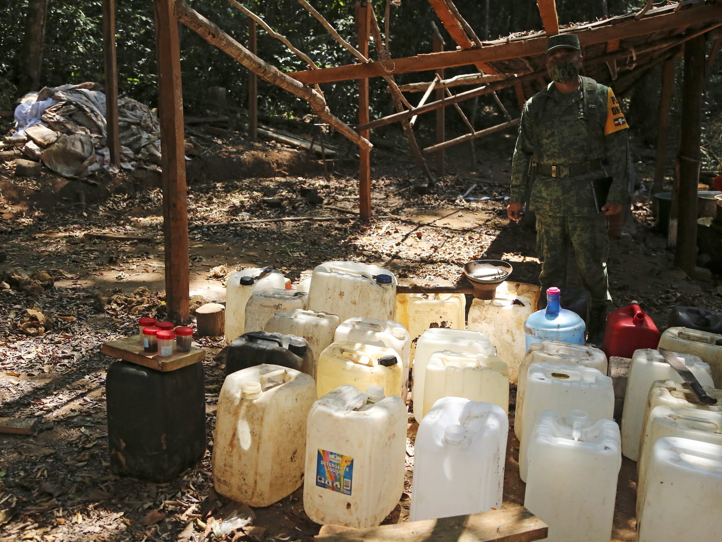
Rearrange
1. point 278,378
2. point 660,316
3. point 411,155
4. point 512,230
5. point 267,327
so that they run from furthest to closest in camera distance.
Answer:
1. point 411,155
2. point 512,230
3. point 660,316
4. point 267,327
5. point 278,378

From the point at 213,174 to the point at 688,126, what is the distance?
7.74 m

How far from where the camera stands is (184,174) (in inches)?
199

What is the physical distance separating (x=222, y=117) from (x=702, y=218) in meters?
9.34

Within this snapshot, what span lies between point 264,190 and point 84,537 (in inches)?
353

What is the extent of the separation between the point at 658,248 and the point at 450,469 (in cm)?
721

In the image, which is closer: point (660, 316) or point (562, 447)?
point (562, 447)

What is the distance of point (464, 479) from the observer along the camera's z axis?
2.84 meters

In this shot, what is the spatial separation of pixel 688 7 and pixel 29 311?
233 inches

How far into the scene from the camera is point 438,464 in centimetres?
284

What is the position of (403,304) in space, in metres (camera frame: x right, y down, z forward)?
(0.31, 0.25, 5.05)

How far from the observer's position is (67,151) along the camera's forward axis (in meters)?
10.3

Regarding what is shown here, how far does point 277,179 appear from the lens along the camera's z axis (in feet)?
41.2

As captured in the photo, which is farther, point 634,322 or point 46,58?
point 46,58

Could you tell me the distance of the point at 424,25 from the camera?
53.2 feet

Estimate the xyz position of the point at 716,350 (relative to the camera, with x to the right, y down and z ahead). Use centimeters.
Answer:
(205, 46, 393)

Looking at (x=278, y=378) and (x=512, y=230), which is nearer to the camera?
(x=278, y=378)

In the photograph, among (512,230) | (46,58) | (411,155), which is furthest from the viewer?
(411,155)

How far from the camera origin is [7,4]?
40.6ft

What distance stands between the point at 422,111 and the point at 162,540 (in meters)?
5.50

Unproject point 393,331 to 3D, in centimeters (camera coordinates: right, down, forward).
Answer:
(20, 36, 407)

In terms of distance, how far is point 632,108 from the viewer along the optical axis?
1711 centimetres

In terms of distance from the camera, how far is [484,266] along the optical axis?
506cm
